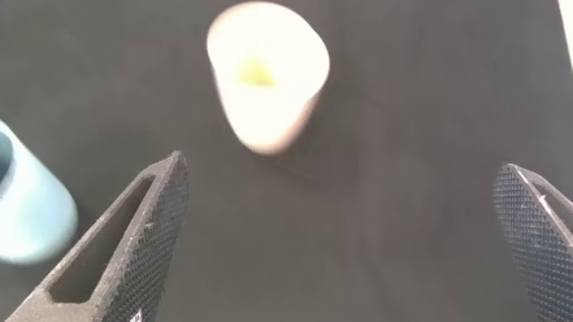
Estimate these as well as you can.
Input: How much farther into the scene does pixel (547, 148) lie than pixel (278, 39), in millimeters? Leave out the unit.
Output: 93
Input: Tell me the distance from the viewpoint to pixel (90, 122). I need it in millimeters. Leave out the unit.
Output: 382
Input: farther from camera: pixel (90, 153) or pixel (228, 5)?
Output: pixel (228, 5)
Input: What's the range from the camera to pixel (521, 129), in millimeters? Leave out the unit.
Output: 432
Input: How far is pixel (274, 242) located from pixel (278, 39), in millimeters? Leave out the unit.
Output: 161
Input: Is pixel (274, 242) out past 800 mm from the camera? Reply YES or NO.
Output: NO.
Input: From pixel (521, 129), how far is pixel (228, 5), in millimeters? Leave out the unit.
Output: 335
